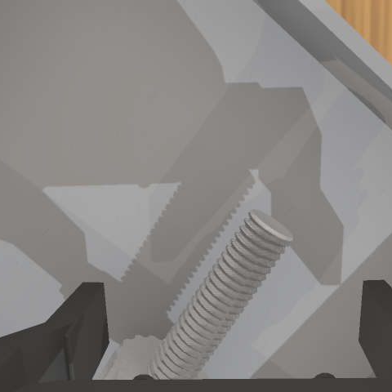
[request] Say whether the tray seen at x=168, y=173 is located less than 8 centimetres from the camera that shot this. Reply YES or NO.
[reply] NO
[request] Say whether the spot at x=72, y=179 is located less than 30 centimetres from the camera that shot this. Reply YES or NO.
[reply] YES
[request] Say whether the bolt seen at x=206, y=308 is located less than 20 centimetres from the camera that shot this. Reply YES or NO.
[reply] YES
